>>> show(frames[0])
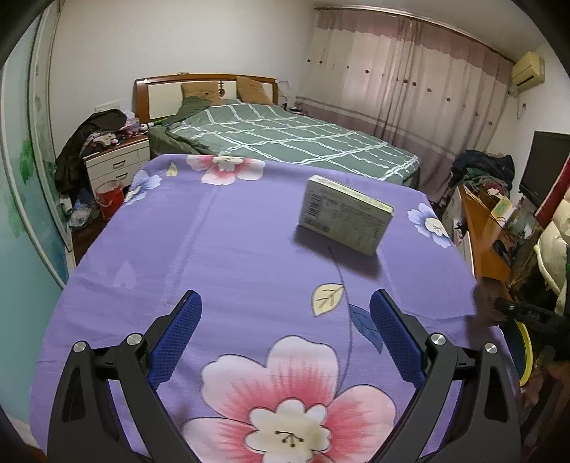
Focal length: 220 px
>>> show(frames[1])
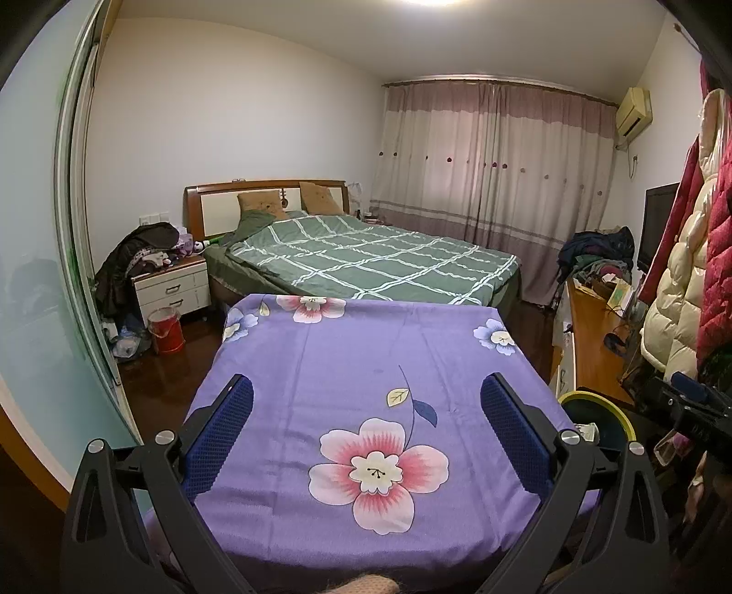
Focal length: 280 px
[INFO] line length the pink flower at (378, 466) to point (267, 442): 14 centimetres
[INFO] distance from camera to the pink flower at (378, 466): 30 centimetres
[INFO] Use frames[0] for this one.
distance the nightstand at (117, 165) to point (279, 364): 185 centimetres
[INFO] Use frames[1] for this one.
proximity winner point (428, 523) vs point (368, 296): point (428, 523)
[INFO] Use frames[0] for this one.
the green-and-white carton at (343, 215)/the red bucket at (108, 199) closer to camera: the green-and-white carton
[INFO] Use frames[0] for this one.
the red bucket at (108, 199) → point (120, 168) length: 30 centimetres
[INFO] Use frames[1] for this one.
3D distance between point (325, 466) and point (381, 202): 369 centimetres
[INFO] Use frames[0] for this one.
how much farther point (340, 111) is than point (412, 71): 91 centimetres
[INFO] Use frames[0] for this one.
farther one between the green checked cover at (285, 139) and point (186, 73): point (186, 73)
